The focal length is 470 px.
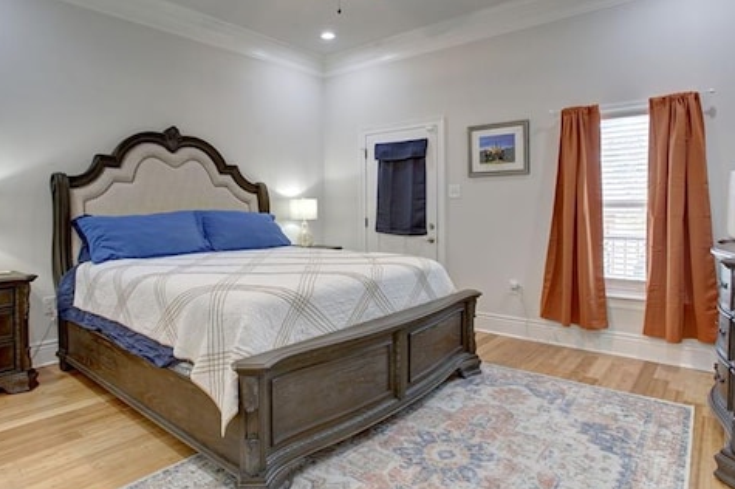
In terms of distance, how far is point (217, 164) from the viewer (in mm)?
4371

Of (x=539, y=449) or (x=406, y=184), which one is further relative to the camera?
(x=406, y=184)

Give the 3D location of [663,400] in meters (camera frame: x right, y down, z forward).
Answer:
(1.73, 0.91, 2.95)

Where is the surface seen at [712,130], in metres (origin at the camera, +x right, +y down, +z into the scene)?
(2.37, -0.79, 3.35)

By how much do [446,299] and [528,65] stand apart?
237cm

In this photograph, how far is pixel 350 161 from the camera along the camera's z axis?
537 cm

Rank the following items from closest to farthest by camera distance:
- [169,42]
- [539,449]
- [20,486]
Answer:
[20,486], [539,449], [169,42]

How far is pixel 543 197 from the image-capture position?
409 cm

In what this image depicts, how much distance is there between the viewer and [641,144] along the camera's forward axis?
144 inches

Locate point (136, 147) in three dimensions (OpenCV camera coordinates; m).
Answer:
(-1.92, -0.80, 3.74)

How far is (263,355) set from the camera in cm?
187

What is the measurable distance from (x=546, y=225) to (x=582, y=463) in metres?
2.26

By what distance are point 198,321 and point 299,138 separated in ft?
12.1

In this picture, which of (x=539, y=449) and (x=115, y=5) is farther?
(x=115, y=5)

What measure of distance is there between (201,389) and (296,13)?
11.3 feet

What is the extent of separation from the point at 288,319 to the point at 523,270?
279 cm

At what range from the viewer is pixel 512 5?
4.01 metres

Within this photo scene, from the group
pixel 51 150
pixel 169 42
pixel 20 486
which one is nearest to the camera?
pixel 20 486

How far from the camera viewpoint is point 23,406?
2.68 meters

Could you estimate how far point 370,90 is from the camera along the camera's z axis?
515 cm

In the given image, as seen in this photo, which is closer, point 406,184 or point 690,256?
point 690,256

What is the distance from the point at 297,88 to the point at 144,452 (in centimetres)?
413

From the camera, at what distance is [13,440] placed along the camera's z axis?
229cm
